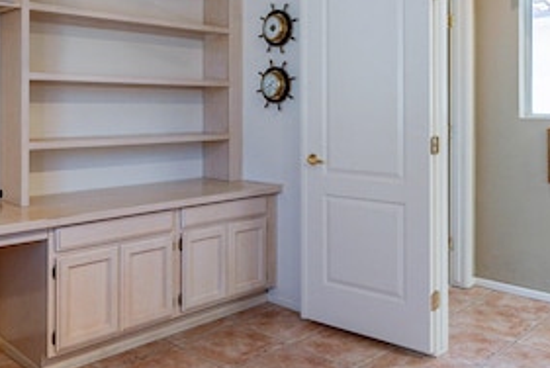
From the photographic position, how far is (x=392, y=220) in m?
3.15

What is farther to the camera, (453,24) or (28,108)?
(453,24)

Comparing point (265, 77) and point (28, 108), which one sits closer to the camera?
point (28, 108)

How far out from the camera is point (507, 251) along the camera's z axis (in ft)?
13.5

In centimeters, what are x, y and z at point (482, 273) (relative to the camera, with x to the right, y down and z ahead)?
(147, 61, 427)

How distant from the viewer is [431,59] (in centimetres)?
289

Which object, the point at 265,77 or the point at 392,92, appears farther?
the point at 265,77

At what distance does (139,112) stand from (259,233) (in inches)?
42.3

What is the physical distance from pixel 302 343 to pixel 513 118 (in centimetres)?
206

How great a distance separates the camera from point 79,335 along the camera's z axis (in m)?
2.92

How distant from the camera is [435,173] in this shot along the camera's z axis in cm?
299

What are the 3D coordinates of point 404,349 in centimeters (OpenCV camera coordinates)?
(68, 85, 323)

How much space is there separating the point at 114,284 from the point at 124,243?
7.9 inches

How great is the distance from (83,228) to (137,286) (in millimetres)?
464

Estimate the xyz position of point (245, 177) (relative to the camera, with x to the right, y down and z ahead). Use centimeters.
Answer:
(-20, -6, 400)

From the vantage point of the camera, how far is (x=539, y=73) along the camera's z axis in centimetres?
385

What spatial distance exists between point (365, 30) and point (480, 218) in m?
1.82

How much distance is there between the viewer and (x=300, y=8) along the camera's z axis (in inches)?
135

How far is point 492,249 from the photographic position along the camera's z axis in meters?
4.20

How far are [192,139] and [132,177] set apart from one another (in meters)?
0.44

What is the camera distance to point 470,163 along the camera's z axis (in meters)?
4.13
